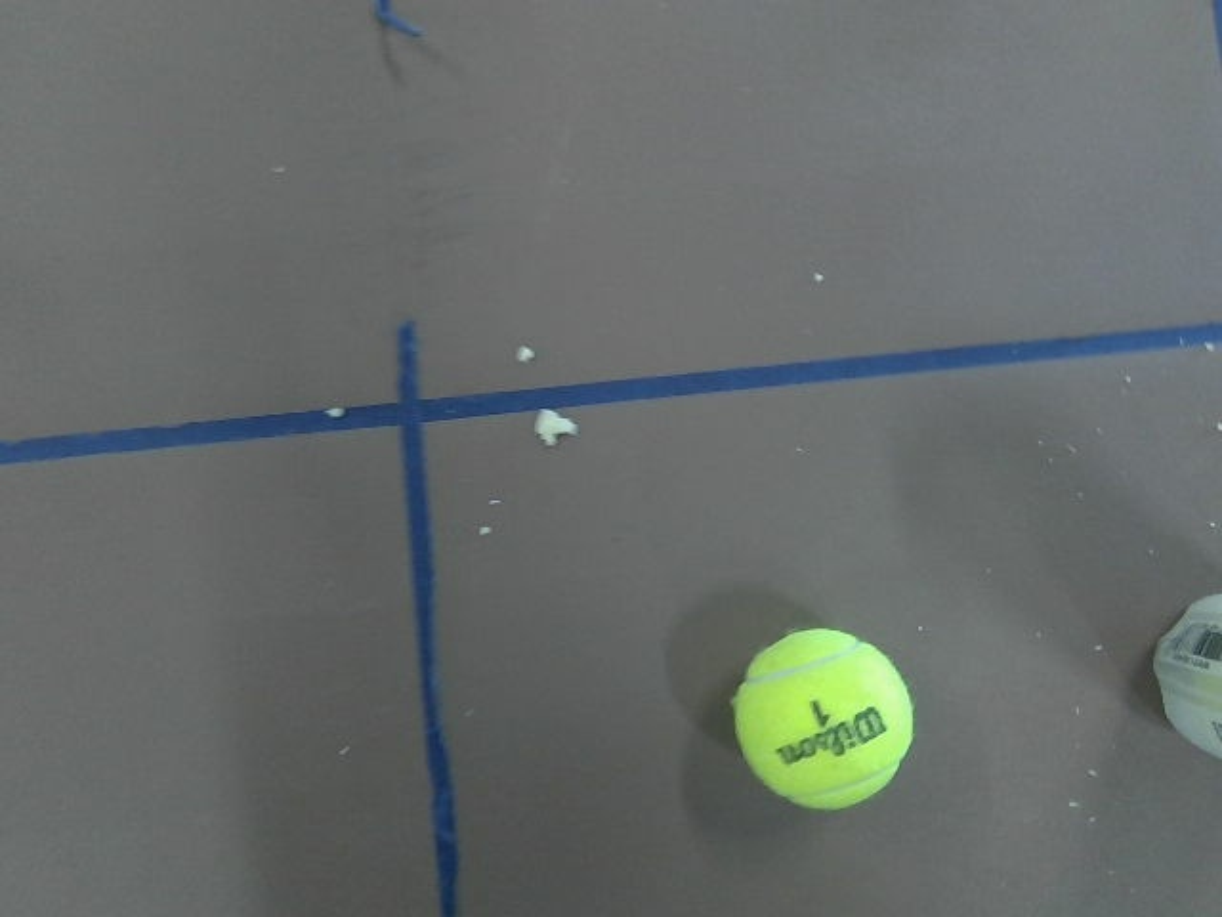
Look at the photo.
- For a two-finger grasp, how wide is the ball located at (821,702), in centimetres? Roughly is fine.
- It measures about 6cm.
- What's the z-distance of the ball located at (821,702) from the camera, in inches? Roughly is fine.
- Somewhere near 12in.
